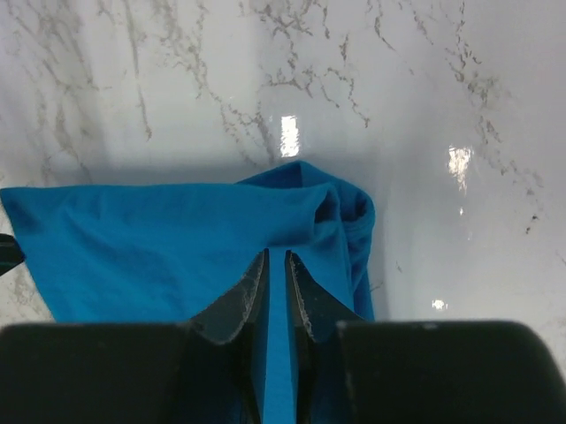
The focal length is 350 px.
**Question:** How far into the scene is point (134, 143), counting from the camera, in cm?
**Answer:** Relative to the camera, point (134, 143) sits at a depth of 21.3 cm.

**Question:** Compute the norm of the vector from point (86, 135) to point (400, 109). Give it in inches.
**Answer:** Point (400, 109) lies at a distance from point (86, 135) of about 7.6 in.

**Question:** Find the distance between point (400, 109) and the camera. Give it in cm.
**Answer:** The distance between the lens and point (400, 109) is 15.3 cm.

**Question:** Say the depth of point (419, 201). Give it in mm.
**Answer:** From the viewpoint of this photo, point (419, 201) is 165 mm away.

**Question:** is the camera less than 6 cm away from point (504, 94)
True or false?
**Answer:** False

